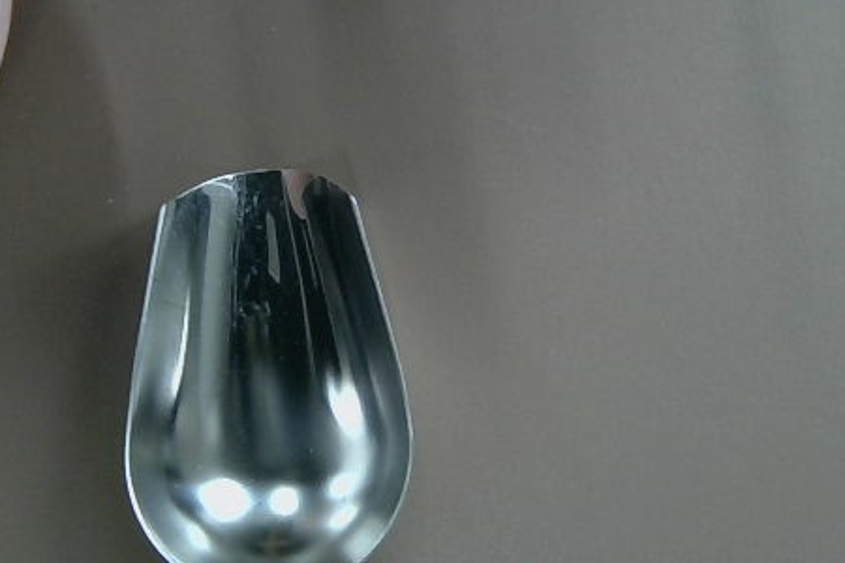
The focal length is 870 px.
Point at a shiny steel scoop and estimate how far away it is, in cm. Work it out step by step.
Position in the image: (269, 417)
Opposite edges: (125, 433), (410, 451)
Apparent span = sqrt((410 - 125)**2 + (451 - 433)**2) = 286 px
Physical span ~ 9.9 cm
Distance = focal length * physical span / apparent span = 870 * 9.9 / 286 = 30.1 cm
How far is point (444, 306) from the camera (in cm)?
33.4
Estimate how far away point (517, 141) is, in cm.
33.0
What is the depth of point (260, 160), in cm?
33.0
